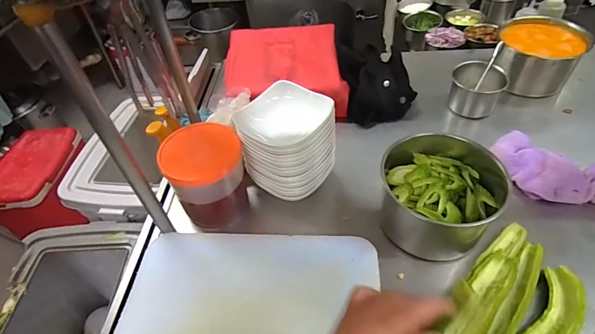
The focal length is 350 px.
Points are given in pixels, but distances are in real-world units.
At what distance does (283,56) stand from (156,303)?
0.613 m

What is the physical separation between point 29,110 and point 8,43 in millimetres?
412

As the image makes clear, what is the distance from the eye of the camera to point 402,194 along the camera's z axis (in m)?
0.626

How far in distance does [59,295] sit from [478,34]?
1.379 meters

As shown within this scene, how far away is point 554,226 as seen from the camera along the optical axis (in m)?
0.630

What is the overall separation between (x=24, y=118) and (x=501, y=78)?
2.311 meters

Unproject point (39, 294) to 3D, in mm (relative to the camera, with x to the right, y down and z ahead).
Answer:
(-610, 301, 834)

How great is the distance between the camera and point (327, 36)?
0.870 m

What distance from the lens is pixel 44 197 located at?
1.474 metres

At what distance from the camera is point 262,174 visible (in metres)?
0.663

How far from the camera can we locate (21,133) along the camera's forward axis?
5.691 ft

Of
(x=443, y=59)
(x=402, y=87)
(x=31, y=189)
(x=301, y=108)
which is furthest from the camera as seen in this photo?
(x=31, y=189)

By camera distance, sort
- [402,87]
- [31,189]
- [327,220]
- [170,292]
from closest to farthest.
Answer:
[170,292] < [327,220] < [402,87] < [31,189]

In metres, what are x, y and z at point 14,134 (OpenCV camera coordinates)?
(-1.389, -0.159, 1.736)

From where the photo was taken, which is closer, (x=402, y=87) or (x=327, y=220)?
(x=327, y=220)

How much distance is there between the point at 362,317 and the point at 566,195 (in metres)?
0.527

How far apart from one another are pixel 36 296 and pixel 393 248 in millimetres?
823

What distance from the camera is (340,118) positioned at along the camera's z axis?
2.820ft

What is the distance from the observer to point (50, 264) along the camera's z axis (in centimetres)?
86.4

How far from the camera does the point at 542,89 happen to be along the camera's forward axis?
87.0cm

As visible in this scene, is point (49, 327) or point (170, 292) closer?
point (170, 292)

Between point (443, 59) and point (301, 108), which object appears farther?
point (443, 59)

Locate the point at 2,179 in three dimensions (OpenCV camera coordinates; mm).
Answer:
(-1273, 56, 1524)
